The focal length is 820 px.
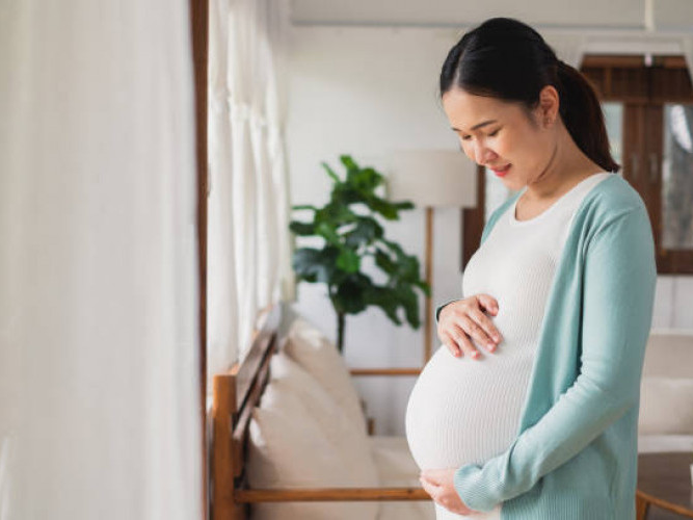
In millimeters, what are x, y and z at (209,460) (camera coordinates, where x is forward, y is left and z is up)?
(2121, 353, -515)

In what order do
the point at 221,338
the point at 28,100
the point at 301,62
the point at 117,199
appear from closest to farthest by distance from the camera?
the point at 28,100, the point at 117,199, the point at 221,338, the point at 301,62

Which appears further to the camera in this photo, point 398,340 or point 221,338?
point 398,340

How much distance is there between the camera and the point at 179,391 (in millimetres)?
1304

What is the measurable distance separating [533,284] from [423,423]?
1.06ft

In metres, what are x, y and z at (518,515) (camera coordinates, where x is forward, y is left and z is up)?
(1.23, -0.26, -0.38)

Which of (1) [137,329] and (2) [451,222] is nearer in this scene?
(1) [137,329]

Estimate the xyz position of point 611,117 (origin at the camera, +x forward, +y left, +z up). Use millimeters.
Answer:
(5423, -1744, 940)

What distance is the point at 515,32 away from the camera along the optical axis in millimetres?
1235

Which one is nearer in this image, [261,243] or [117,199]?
[117,199]

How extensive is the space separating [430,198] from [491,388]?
335 centimetres

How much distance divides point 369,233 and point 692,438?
188cm

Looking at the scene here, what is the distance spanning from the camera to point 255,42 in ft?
10.8

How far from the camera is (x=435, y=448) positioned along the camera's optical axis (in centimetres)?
135

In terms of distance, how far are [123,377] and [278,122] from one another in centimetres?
333

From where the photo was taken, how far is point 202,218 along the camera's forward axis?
1.72 meters

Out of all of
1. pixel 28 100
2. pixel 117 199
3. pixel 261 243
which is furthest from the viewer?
pixel 261 243

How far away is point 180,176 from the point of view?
4.32 ft

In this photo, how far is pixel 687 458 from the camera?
10.6 feet

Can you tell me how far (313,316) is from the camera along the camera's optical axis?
517 centimetres

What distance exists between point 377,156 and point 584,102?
12.7ft

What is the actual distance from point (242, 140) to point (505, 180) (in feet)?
6.20

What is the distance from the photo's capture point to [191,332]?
1.38m
